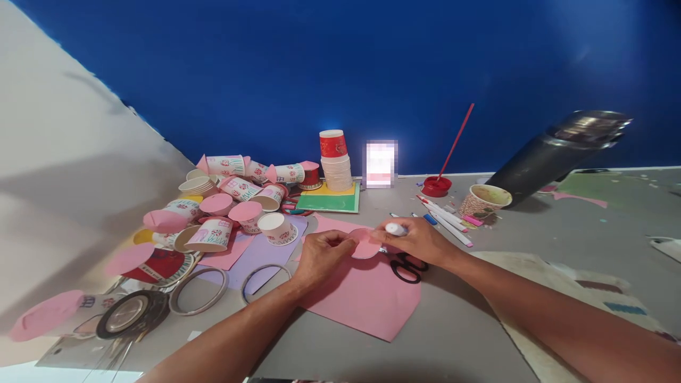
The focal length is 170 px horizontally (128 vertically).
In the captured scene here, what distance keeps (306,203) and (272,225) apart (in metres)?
0.142

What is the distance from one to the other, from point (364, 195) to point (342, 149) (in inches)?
6.74

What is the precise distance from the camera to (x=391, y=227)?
23.9 cm

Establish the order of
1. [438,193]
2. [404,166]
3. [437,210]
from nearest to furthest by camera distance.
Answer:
[437,210] < [438,193] < [404,166]

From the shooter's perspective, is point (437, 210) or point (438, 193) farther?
point (438, 193)

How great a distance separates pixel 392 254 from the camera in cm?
31.9

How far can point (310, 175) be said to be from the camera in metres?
0.459

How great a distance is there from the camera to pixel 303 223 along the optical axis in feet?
1.288

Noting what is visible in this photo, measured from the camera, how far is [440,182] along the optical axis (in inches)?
17.35

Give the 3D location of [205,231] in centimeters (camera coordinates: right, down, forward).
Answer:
(-24.6, 9.6, 32.3)

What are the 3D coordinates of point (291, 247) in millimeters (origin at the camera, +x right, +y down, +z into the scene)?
(-87, 148, 346)

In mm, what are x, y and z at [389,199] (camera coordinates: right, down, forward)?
(144, 24, 448)

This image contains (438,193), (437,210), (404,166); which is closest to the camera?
(437,210)

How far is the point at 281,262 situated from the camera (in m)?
0.322

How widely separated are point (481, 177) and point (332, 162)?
0.449 metres

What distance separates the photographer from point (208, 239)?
31.2cm

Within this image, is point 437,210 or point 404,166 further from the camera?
point 404,166

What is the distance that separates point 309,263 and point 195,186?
366 mm

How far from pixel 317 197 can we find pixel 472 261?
1.148ft

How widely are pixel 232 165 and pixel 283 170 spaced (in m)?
0.112

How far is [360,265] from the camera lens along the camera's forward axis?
1.012 ft

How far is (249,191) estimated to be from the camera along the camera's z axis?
0.390 meters
